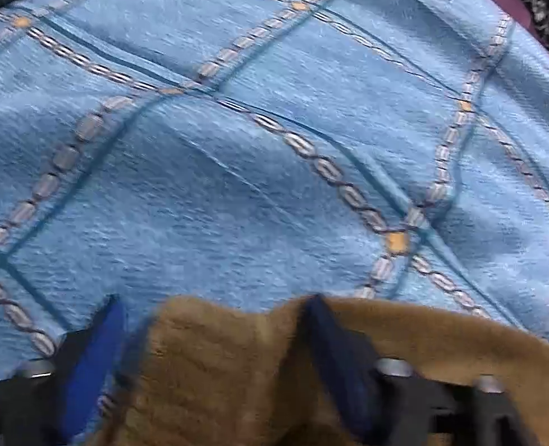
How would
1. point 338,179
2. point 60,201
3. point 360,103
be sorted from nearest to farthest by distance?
point 60,201
point 338,179
point 360,103

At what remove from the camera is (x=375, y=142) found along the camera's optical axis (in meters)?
0.165

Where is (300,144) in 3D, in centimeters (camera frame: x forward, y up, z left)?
(14.8, 3.4, -1.2)

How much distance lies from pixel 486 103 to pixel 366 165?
14.0 centimetres

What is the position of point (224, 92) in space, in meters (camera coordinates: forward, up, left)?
(0.153, 0.061, 0.022)

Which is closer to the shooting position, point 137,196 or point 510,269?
point 137,196

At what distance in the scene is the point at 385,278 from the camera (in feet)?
0.476

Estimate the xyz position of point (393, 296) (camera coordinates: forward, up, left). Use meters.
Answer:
(0.143, -0.032, -0.053)

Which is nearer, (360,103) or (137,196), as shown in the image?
(137,196)

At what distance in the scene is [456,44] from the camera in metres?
0.218

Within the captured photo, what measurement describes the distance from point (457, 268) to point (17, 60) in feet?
0.848

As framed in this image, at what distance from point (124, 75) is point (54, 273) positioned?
10.0 cm

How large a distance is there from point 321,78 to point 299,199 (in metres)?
0.076

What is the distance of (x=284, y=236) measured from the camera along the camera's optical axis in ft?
0.452

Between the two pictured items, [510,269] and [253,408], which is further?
[510,269]

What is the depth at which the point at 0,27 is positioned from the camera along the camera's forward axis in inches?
5.69

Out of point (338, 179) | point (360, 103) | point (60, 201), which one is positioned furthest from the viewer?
point (360, 103)

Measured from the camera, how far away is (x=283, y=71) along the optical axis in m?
0.169

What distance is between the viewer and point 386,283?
0.144 m

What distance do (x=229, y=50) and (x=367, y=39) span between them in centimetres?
9.6

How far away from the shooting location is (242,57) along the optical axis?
16.8 centimetres

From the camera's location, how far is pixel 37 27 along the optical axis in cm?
15.0

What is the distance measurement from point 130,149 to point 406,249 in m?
0.128
